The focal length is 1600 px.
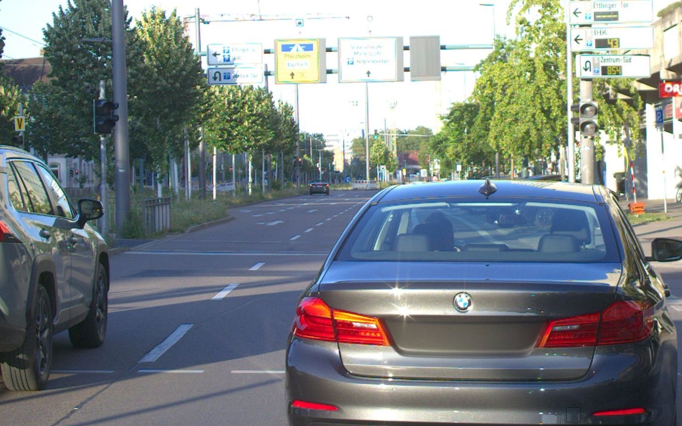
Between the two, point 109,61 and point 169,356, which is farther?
point 109,61

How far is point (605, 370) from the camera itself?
6.60 metres

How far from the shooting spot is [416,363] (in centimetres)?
684

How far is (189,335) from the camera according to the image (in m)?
14.8

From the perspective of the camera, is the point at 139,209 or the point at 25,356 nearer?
the point at 25,356

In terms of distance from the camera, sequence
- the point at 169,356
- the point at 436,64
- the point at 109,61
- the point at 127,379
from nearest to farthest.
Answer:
the point at 127,379
the point at 169,356
the point at 109,61
the point at 436,64

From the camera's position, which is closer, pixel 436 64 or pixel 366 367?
pixel 366 367

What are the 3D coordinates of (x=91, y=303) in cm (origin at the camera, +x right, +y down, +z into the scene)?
(-194, 70, 1257)

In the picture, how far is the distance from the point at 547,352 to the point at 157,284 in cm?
1546

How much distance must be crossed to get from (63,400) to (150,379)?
3.53 ft

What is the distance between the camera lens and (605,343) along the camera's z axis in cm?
660

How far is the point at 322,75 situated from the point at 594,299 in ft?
203

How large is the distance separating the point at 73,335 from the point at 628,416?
621 centimetres

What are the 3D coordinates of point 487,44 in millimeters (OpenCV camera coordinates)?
(6247, -7166, 68223)

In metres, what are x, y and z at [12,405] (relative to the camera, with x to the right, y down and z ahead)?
(-2.13, 1.24, 10.47)

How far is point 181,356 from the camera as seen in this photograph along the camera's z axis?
13046 millimetres

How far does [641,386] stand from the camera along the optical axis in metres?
6.58

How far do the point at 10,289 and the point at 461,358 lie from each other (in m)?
4.20

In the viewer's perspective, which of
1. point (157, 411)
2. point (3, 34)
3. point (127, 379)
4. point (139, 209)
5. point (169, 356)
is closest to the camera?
point (157, 411)

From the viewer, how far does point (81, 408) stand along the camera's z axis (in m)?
10.3

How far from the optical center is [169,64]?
5486cm

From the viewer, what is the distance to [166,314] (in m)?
16.8

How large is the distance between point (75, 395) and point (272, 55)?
57.8 metres
